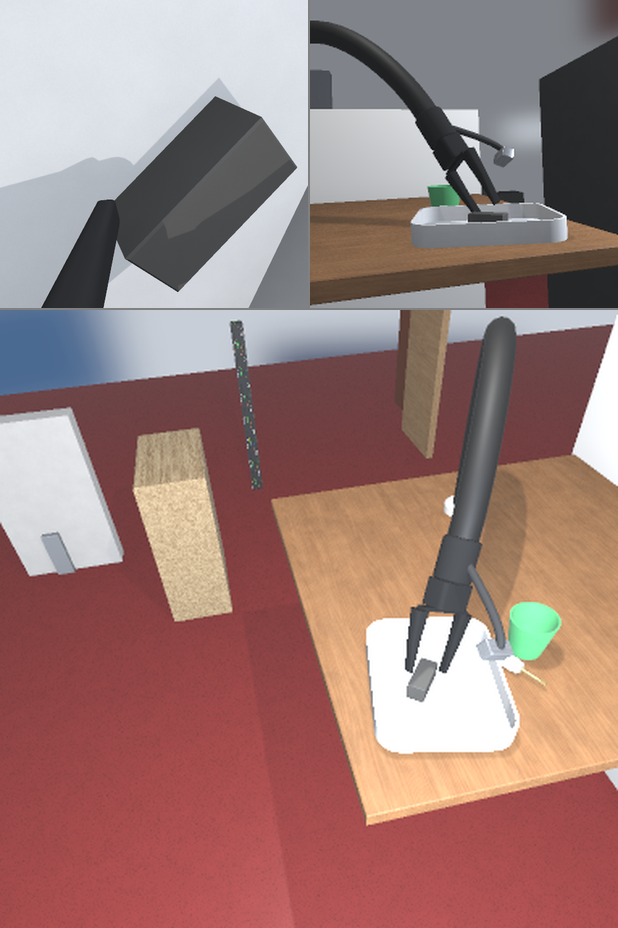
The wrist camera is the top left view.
Estimate how far from the lens the point at column 179, row 68 is.
A: 66 mm
B: 32 mm
C: 137 mm
C

distance camera the tray at column 111, row 103
A: 81 mm
B: 50 mm
C: 133 mm
C

Distance, the block at column 200, row 192 to the tray at column 111, row 103?
A: 24 mm
B: 183 mm
C: 48 mm
D: 93 mm
C

How long would a straight line from the point at column 152, row 88 to the point at column 70, row 131 be?
A: 61 mm
B: 36 mm
C: 105 mm
D: 181 mm
B

distance from the point at column 254, row 56 to the point at column 179, row 68?
A: 36 mm
B: 21 mm
A

How far from the point at column 229, row 139 is the point at column 54, row 183?
A: 30 mm
B: 70 mm
C: 45 mm
D: 19 mm
B

Looking at this photo, what's the depth of the block at column 200, row 192?
A: 119 mm
B: 62 mm
A

